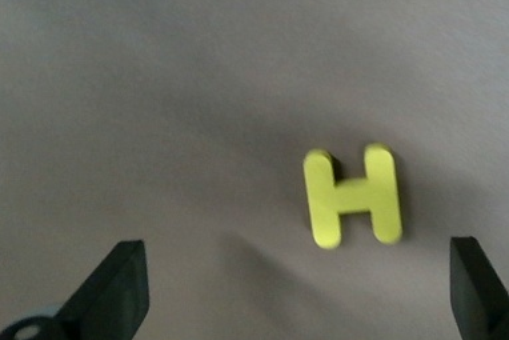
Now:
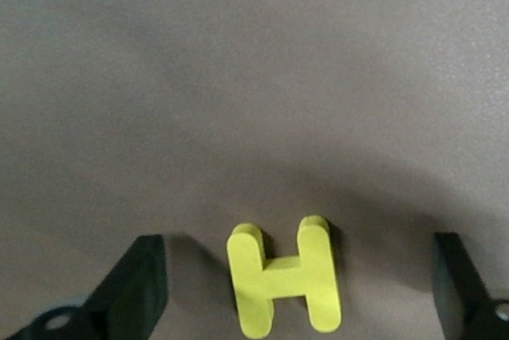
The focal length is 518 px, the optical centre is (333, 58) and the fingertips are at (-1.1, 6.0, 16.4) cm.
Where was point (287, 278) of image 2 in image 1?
[354, 195]
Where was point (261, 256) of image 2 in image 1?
[333, 176]
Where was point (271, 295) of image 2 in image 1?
[340, 210]
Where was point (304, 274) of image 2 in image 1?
[370, 191]
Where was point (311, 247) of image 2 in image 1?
[376, 168]
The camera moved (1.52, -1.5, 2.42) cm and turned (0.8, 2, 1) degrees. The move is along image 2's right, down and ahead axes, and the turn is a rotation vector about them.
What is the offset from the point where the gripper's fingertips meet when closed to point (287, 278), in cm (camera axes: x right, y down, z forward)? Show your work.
In image 1: (354, 195)
Lens distortion: small
Corrected for the turn = (354, 195) rotated by (-0.8, -2, -1) degrees = (338, 202)
Parallax in y = 202 - 278 = -76 px
Pixels from centre = 202 - 58 = 144 px
Depth = (focal length · move down - pixels from centre · move ahead) / parallax = (518 · (-1.5) - 144 · 2.42) / (-76) = (-777 - 348.48) / (-76) = -1125.48 / (-76) = 14.8 cm
Right of the camera = (x - centre x) · depth / focal length = (287 - 333) · 14.8 / 518 = -1.3 cm
Down from the camera = (y - centre y) · depth / focal length = (278 - 58) · 14.8 / 518 = 6.3 cm
From the fingertips = (right, down, depth) - fingertips = (-1.3, 6.3, 14.8) - (-1.1, 6.0, 16.4) = (-0.2, 0.3, -1.6) cm
Would closing now pinch that exact spot? yes
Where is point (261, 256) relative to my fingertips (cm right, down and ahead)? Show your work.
In image 1: (333, 176)
Lens distortion: small
Corrected for the turn = (333, 176) rotated by (-0.8, -2, -1) degrees = (317, 184)
Parallax in y = 184 - 256 = -72 px
Pixels from centre = 184 - 58 = 126 px
Depth = (focal length · move down - pixels from centre · move ahead) / parallax = (518 · (-1.5) - 126 · 2.42) / (-72) = (-777 - 304.92) / (-72) = -1081.92 / (-72) = 15.0 cm
Right of the camera = (x - centre x) · depth / focal length = (261 - 333) · 15.0 / 518 = -2.1 cm
Down from the camera = (y - centre y) · depth / focal length = (256 - 58) · 15.0 / 518 = 5.7 cm
From the fingertips = (right, down, depth) - fingertips = (-2.1, 5.7, 15.0) - (-1.1, 6.0, 16.4) = (-1.0, -0.3, -1.4) cm
Would closing now pinch that exact spot? yes
